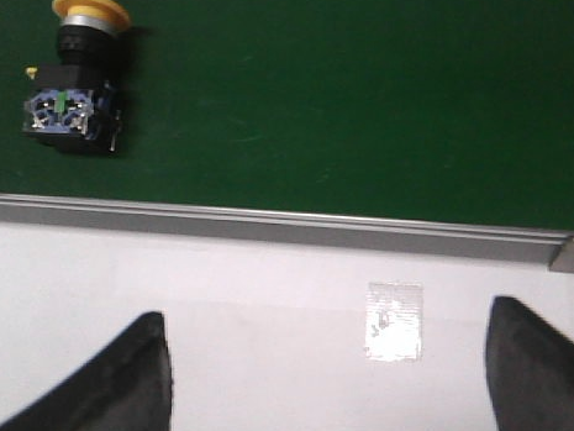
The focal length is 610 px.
The camera depth at pixel <40, 403> is 8.6 cm.
Of the two, pixel <64, 219> and pixel <298, 4>, the farther is pixel <64, 219>.
The range from the camera to pixel <336, 267> is 35.7 cm.
The actual distance between pixel <64, 219> and pixel <40, 403> is close to 34.0 cm.
The camera is separated from pixel <540, 82> by 28.4 cm.
The depth of pixel <375, 283> exceeds that of pixel <520, 387> by 25.2 cm.
The distance of pixel <540, 82> from pixel <375, 283> is about 14.0 cm.
In the real scene, pixel <520, 387> and pixel <298, 4> are separated by 27.1 cm, point to point.
